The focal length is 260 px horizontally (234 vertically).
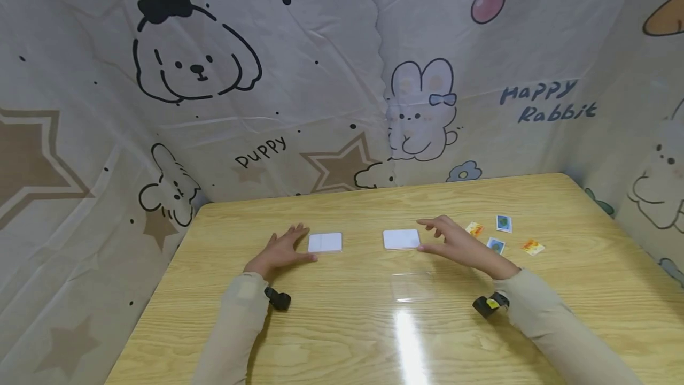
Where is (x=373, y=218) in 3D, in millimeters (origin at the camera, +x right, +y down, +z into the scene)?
(75, 68, 648)

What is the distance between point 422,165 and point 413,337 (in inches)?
16.65

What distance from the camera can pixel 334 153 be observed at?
0.63 metres

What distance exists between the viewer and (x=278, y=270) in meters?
0.57

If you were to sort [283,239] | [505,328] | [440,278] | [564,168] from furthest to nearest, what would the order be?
[564,168] → [283,239] → [440,278] → [505,328]

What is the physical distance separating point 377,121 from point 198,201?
567mm

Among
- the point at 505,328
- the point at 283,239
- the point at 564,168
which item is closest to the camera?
the point at 505,328

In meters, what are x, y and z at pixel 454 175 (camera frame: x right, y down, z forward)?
(0.294, -0.052, 0.691)

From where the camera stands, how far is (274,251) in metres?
0.54

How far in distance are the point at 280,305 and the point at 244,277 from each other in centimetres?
10.0

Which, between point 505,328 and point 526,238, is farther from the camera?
point 526,238

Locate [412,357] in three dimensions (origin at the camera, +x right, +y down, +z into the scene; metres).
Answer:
(0.113, 0.294, 0.424)

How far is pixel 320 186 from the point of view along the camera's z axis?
71.8 centimetres

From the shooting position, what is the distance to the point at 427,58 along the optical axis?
48.4cm

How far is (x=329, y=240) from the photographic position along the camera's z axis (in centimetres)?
60.7

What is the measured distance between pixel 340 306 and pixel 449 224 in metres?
0.27

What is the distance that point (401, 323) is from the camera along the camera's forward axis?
0.46 meters

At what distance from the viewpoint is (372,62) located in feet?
1.60

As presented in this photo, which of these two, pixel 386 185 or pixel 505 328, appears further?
pixel 386 185

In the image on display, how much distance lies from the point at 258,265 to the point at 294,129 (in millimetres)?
325

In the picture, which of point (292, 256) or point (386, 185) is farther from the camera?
point (386, 185)

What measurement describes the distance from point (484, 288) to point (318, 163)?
462 millimetres

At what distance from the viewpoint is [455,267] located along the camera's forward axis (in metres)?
0.53
